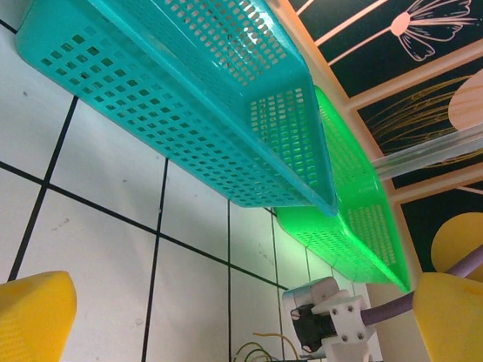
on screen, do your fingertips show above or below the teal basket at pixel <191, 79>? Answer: Below.
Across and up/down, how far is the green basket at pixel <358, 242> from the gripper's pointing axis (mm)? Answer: Right 149 millimeters, down 209 millimeters.
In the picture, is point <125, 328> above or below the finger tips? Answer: Below.
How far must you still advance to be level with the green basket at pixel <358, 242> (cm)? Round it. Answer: 28 centimeters.
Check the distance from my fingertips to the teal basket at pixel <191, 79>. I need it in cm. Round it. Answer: 15 centimeters.
